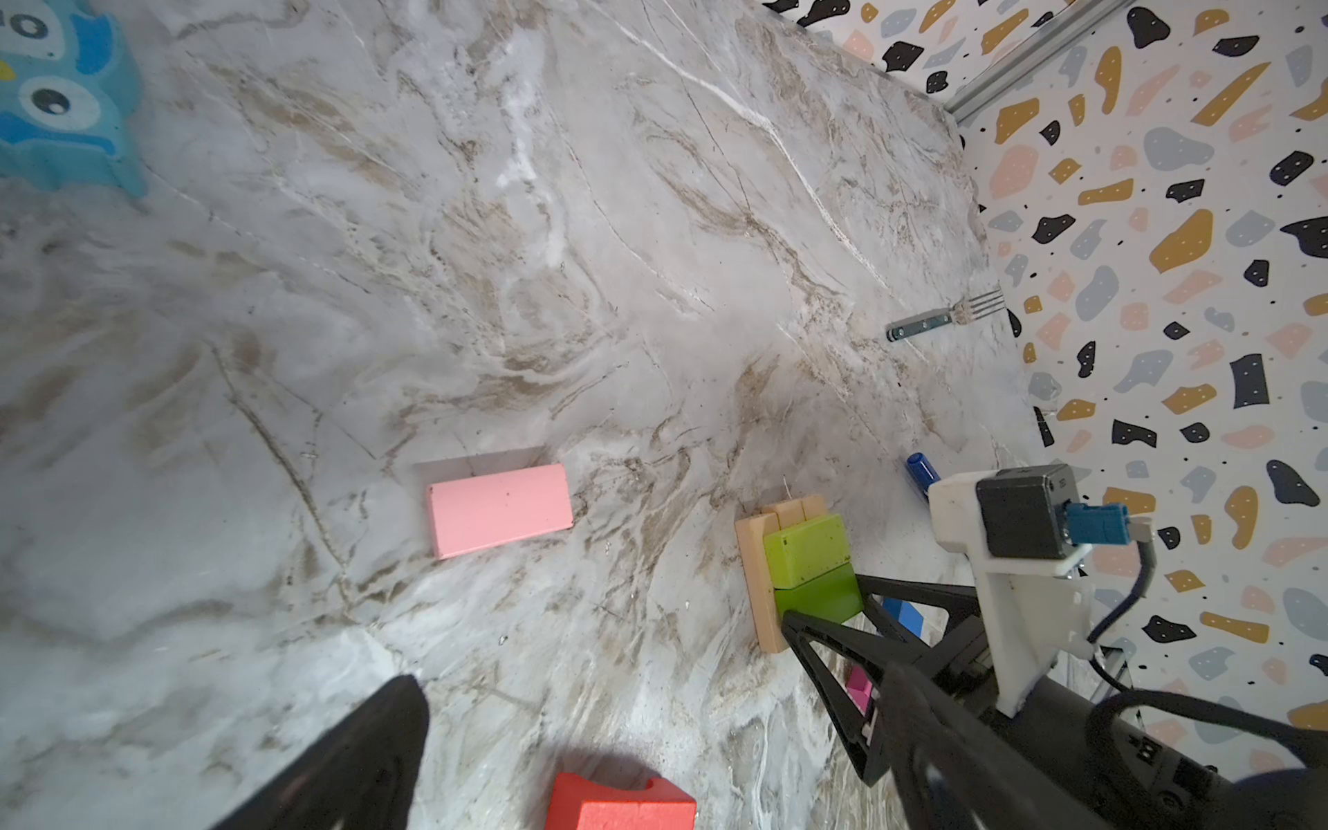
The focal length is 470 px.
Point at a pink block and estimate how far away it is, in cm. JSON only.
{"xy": [500, 508], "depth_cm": 20.7}
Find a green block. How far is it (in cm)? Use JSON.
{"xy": [809, 548], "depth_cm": 28.6}
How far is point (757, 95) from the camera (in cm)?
39.5
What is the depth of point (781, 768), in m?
0.282
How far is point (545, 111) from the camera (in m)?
0.276
